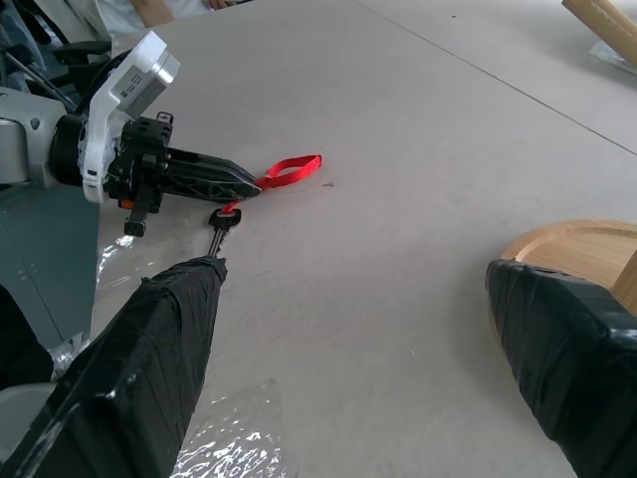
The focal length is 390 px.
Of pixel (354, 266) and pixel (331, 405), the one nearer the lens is pixel (331, 405).
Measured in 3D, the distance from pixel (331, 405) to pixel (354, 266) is 8.6cm.
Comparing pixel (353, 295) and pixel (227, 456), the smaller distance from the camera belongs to pixel (227, 456).
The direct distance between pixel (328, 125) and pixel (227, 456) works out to 27.6cm.
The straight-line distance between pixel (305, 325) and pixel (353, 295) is 3.3cm.
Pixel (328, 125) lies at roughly 35.9cm from the camera.
